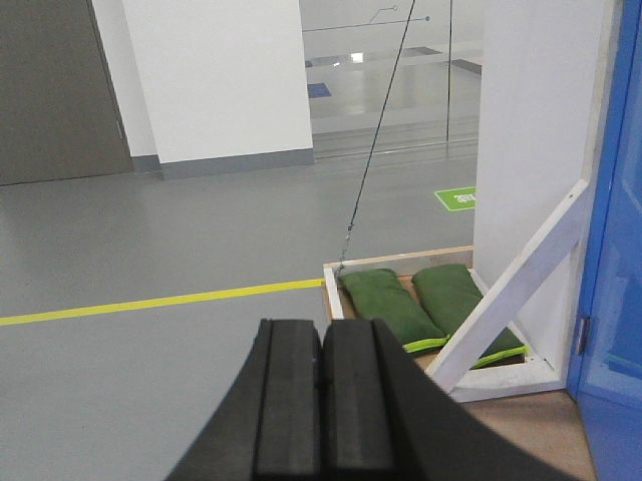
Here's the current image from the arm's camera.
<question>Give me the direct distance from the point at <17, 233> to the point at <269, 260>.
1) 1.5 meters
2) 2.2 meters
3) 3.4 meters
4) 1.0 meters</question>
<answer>1</answer>
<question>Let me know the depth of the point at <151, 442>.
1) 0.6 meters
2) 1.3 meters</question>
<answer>2</answer>
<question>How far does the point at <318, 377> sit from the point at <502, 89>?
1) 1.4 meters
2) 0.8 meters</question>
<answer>1</answer>
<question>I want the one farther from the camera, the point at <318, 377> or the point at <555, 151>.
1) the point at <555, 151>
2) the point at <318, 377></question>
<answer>1</answer>
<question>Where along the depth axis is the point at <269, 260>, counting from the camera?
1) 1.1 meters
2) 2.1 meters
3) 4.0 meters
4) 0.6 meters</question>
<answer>2</answer>
